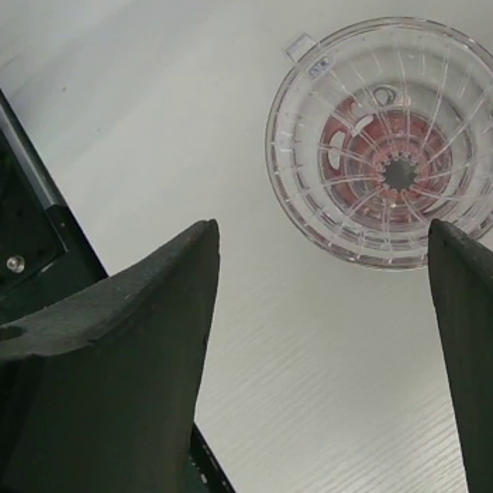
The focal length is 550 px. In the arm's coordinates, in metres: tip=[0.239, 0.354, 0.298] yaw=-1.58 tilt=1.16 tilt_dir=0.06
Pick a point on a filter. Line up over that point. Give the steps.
Filter: at (396, 127)
Where the gripper would land: (353, 260)
Error right in the image ≈ 0.018 m
Error up in the image ≈ 0.071 m
Image right, in the arm's axes = (cos(yaw), sin(yaw)) = (cos(-1.58), sin(-1.58)) = (-0.009, -1.000)
Image up, in the arm's axes = (-sin(yaw), cos(yaw)) = (1.000, -0.009)
Move = error right × image right + error up × image up = 0.018 × (-0.009, -1.000) + 0.071 × (1.000, -0.009) = (0.071, -0.019) m
Target = tip + move = (0.239, 0.354) + (0.071, -0.019) = (0.310, 0.335) m
Length of the move = √(0.071² + (-0.019)²) = 0.073 m
Already lined up (within 0.02 m)? 0.073 ≥ 0.02, so no
